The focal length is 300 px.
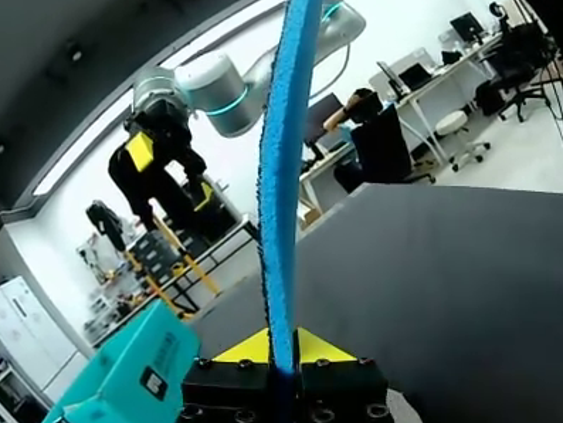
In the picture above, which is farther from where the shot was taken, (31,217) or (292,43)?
(31,217)

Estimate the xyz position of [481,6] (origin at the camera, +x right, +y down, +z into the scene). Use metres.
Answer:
(3.090, -3.218, 3.050)

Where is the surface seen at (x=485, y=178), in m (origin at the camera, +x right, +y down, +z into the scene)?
(1.560, -0.262, 1.901)

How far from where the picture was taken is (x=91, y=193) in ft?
10.077

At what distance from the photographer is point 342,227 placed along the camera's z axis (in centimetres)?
77.2

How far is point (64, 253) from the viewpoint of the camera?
309.5cm

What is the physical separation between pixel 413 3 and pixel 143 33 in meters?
3.488

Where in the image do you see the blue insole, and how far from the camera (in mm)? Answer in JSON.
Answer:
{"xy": [287, 152], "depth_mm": 73}

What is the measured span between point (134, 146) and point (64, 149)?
3.221 meters

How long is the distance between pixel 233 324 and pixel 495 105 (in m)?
3.624

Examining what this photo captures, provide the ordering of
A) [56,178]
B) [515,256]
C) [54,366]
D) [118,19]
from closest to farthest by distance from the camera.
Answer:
[515,256] < [54,366] < [118,19] < [56,178]

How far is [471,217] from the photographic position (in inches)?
15.78

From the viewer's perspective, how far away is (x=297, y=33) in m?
0.069

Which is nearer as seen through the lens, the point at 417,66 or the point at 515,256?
the point at 515,256

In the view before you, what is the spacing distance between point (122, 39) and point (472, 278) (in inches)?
140.95

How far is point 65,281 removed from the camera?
2.923 meters

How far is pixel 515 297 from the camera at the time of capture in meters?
0.227

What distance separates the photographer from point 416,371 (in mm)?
249
